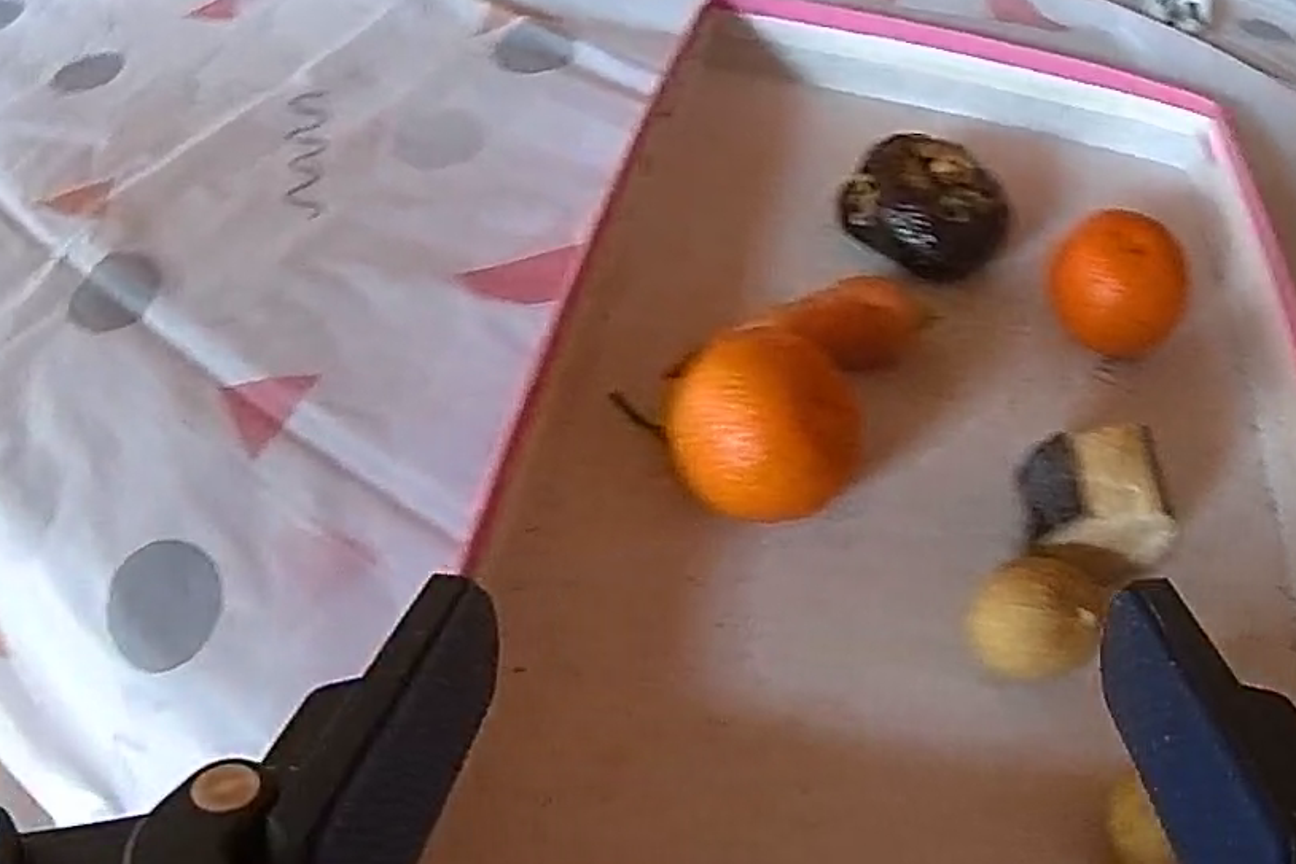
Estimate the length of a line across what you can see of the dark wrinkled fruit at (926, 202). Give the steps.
Physical size ≈ 4.6 cm
Opposite edges: (859, 164), (1000, 246)
Size in the image = √((1000 - 859)² + (246 - 164)²) = 163 px
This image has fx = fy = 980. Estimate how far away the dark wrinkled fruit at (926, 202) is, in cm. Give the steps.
Depth = focal length × physical size / size in the image = 980 × 4.6 / 163 = 27.7 cm
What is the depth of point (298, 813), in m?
0.066
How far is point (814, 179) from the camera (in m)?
0.300
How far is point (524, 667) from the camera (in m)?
0.179
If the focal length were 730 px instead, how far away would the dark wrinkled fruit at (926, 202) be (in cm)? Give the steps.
Depth = focal length × physical size / size in the image = 730 × 4.6 / 163 = 20.6 cm
